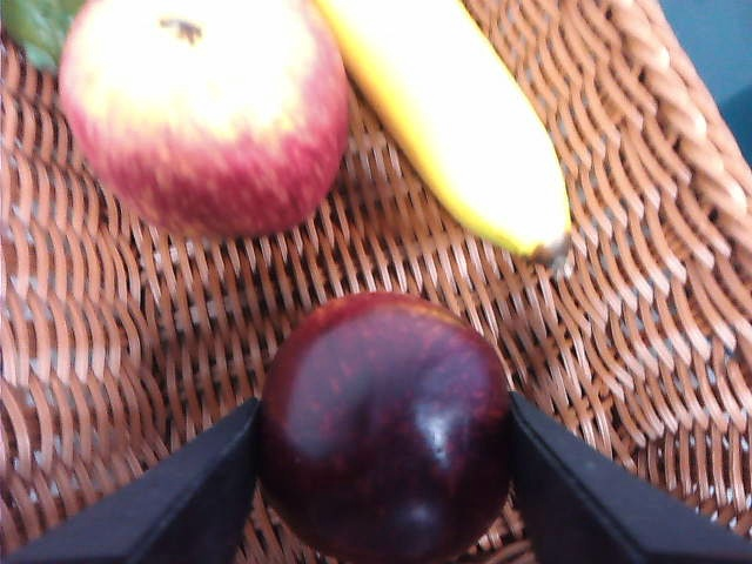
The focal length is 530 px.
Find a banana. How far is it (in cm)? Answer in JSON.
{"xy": [421, 61], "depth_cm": 15.1}
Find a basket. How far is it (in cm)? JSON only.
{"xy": [139, 331], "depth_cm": 16.4}
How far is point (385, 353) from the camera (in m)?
0.107
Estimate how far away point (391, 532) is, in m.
0.100
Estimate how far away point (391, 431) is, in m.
0.101
